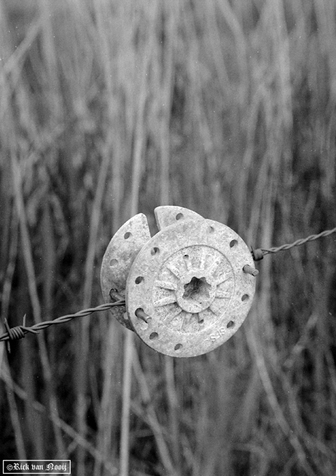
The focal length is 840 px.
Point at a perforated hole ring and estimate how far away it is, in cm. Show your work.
Pixel: (190, 287)
Endpoints: (162, 353), (218, 222)
Span in the image = √((218 − 162)² + (353 − 222)²) = 142 px
Physical span ≈ 7.2 cm
Distance from the camera = focal length × physical span ÷ span in the image = 840 × 7.2 ÷ 142 = 42.6 cm
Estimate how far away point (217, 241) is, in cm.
42.8
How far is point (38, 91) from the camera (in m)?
0.556
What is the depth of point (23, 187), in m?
0.562
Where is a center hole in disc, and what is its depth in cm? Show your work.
Pixel: (197, 289)
Endpoints: (182, 296), (210, 285)
Span in the image = √((210 − 182)² + (296 − 285)²) = 30 px
Physical span ≈ 1.5 cm
Distance from the camera = focal length × physical span ÷ span in the image = 840 × 1.5 ÷ 30 = 42.0 cm
